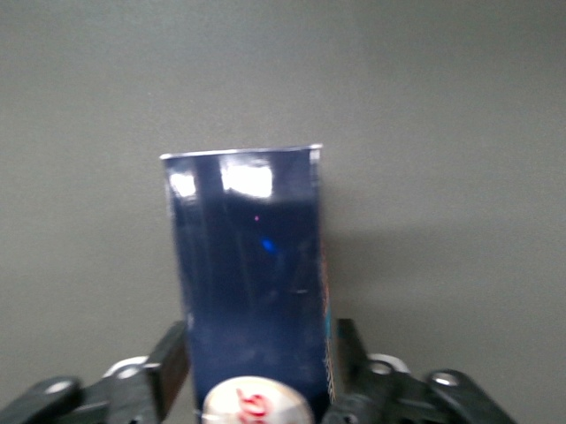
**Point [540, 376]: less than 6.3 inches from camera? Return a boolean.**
False

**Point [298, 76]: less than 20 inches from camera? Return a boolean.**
True

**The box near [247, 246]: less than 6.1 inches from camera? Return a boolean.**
True

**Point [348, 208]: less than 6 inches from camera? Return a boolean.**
False

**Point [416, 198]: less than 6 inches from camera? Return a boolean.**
False

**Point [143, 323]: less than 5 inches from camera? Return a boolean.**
False

